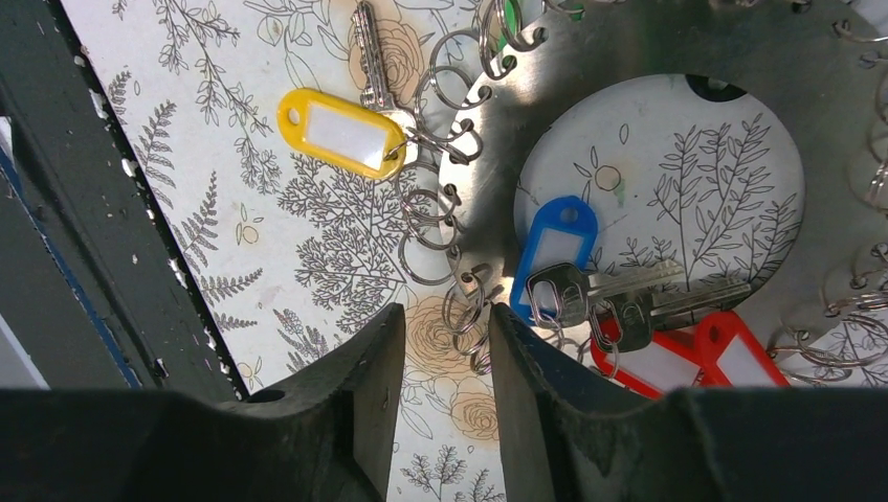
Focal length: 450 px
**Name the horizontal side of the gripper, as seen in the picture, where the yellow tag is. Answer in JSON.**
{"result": "left"}

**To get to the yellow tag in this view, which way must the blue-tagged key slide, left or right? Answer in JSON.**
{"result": "left"}

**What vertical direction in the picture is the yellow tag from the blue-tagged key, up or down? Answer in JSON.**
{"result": "up"}

